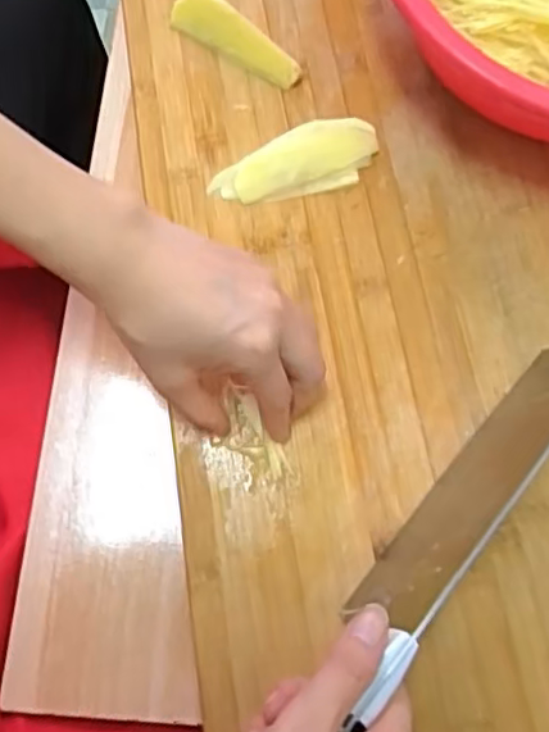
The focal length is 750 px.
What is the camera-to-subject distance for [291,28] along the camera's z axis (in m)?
0.474

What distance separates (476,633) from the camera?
0.403m

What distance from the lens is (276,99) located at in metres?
0.460

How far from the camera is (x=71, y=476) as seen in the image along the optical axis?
42.5cm

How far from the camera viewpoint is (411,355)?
430mm

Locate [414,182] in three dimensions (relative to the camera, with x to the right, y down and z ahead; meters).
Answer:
(0.086, -0.115, 0.451)

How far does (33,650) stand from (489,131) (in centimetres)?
39.6

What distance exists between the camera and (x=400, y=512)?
414 millimetres

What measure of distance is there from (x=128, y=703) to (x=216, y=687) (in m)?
0.049

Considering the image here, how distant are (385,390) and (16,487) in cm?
24.3

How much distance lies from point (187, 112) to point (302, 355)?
18.6 cm

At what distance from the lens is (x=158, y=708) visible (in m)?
0.408

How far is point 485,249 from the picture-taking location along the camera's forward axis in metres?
0.448

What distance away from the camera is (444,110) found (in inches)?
18.29

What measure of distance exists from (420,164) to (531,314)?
4.41 inches

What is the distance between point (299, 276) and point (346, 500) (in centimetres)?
12.7

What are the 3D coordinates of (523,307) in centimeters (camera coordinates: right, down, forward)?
(14.5, -3.8, 44.2)

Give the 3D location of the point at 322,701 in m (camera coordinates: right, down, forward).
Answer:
(0.017, 0.120, 0.296)
